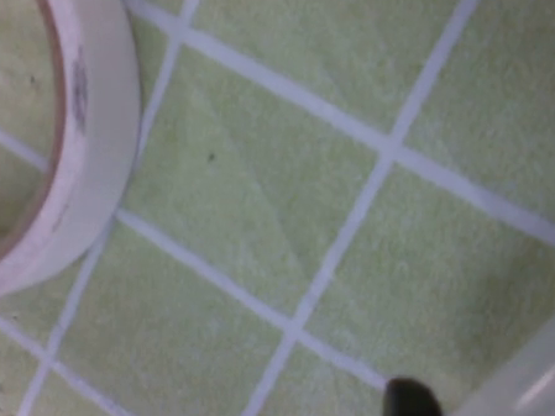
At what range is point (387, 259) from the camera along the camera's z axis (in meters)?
0.145

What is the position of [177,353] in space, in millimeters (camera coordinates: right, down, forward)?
(-22, 32, 164)

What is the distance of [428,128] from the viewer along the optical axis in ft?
0.457

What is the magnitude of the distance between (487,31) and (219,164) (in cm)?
5.8

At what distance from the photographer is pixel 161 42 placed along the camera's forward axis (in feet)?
0.518

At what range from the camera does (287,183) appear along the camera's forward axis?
0.150m

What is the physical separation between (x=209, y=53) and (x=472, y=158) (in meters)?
0.057

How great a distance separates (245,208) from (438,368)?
0.050 metres

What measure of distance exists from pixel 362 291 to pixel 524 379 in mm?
34

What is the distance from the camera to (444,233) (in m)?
0.140

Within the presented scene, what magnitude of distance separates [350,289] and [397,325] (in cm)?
1.1

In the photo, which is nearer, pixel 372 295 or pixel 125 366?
pixel 372 295

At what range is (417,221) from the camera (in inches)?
5.59

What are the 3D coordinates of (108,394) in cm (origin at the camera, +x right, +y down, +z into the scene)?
(-3.9, 4.3, 17.2)

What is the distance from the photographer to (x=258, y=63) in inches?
5.92

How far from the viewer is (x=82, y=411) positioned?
17.5 cm

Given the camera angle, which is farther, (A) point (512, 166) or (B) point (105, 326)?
(B) point (105, 326)

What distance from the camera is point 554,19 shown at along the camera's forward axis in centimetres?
13.1

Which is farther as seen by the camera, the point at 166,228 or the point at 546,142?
the point at 166,228

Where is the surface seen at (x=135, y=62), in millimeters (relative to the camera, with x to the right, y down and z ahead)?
(-30, -31, 158)

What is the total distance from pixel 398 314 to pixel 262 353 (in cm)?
3.1
